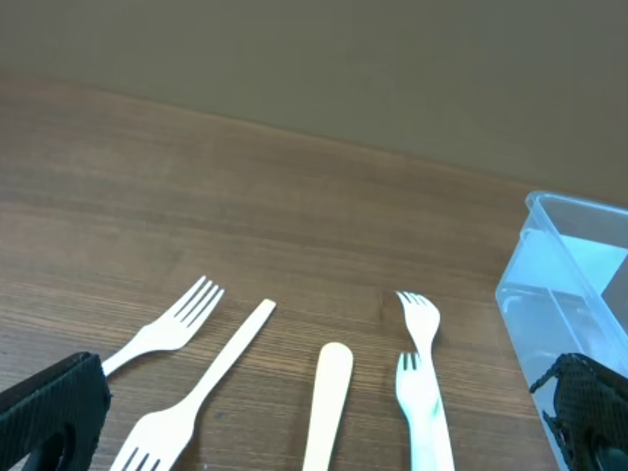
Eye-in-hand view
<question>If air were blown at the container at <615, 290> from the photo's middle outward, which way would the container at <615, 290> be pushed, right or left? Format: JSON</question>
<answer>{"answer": "right"}</answer>
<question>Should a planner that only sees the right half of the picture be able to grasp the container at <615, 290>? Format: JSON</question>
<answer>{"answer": "yes"}</answer>
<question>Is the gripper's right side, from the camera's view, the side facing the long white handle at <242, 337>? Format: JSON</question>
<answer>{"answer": "no"}</answer>
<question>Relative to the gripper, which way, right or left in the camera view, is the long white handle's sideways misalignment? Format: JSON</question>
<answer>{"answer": "left"}</answer>
